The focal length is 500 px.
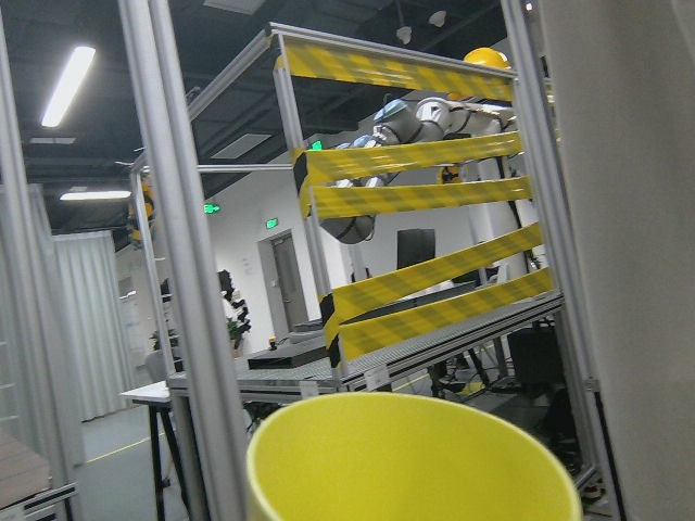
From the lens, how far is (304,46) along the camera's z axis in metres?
1.341

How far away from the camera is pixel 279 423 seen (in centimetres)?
15.8

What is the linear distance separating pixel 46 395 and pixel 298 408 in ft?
2.764

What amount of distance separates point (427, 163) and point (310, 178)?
1.562 feet

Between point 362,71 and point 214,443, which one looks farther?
point 362,71

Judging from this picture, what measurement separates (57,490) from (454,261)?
1.222 m

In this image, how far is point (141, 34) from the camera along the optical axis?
1.433 feet

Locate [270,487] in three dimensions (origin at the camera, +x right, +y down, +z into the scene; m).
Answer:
(-0.023, 0.068, 0.152)

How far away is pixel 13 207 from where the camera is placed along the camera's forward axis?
2.835 feet

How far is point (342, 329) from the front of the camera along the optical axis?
1317 mm

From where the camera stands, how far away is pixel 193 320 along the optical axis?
418 millimetres

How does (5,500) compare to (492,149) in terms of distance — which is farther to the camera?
(492,149)

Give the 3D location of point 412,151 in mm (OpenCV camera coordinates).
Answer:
(201, -346, 1569)

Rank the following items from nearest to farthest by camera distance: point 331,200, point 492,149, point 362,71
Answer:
point 331,200
point 362,71
point 492,149

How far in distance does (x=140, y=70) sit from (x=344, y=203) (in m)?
0.977

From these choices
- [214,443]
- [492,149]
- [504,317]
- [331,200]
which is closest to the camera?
[214,443]

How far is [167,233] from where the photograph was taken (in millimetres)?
421

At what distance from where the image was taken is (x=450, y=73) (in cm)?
171.9

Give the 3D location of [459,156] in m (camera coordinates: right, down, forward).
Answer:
(0.383, -0.361, 1.721)

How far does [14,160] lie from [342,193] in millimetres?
767

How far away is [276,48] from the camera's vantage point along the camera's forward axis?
1.287m

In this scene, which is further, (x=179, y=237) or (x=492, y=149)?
(x=492, y=149)

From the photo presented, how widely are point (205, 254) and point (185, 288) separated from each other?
0.036 meters
